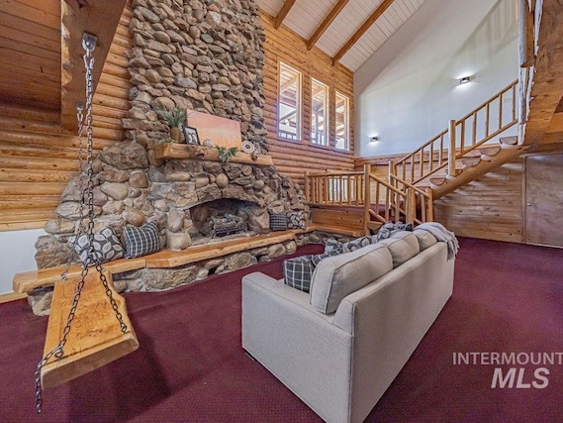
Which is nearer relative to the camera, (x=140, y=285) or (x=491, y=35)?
(x=140, y=285)

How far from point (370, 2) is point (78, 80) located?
250 inches

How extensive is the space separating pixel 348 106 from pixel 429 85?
6.72 ft

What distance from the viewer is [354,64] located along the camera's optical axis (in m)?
7.36

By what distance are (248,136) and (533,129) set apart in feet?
13.1

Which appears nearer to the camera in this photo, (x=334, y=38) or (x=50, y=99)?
(x=50, y=99)

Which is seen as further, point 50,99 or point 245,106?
point 245,106

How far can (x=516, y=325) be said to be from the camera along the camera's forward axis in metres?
2.20

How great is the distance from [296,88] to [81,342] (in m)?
6.28

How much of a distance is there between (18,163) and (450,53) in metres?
8.01

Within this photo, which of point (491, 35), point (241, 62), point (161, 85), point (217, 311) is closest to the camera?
point (217, 311)

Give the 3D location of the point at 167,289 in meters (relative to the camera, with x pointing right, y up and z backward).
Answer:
(-1.34, -0.92, -3.01)

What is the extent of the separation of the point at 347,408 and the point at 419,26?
8161 millimetres

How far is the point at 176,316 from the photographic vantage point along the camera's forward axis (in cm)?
240

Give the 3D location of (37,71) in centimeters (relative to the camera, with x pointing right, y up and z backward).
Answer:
(-203, 116, -212)

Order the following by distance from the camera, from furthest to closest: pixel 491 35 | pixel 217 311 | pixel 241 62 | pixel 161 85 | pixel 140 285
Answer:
pixel 491 35, pixel 241 62, pixel 161 85, pixel 140 285, pixel 217 311

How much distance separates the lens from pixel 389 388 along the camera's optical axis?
1.54m

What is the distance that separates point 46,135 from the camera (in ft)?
9.45

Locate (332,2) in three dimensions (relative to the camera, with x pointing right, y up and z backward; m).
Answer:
(1.08, 4.42, -5.48)

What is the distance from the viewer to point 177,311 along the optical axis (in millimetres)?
2495

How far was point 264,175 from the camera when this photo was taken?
183 inches

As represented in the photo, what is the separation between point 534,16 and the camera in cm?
155

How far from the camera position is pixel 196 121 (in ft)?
12.3
